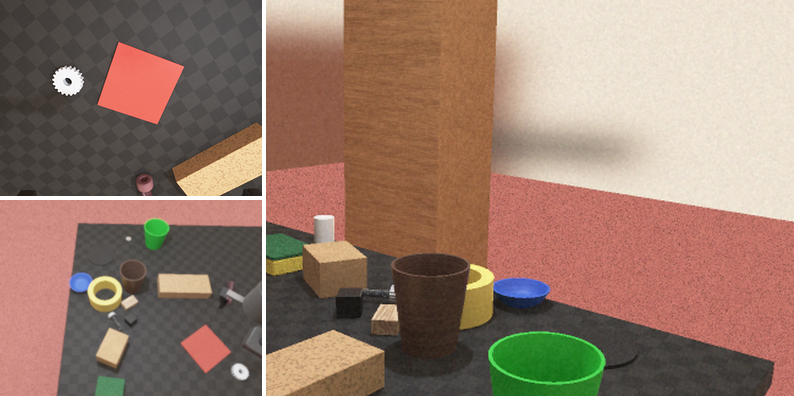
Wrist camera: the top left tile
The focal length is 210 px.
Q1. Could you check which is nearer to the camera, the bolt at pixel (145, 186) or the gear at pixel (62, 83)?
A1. gear

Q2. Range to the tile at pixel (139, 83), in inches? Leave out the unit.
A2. 12.9

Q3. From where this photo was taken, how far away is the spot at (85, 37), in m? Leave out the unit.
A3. 0.305

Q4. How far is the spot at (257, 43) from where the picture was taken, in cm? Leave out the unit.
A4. 31.2

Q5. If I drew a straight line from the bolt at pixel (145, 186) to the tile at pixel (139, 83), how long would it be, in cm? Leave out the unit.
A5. 18.7

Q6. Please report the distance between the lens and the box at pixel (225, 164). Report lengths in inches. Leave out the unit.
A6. 13.7

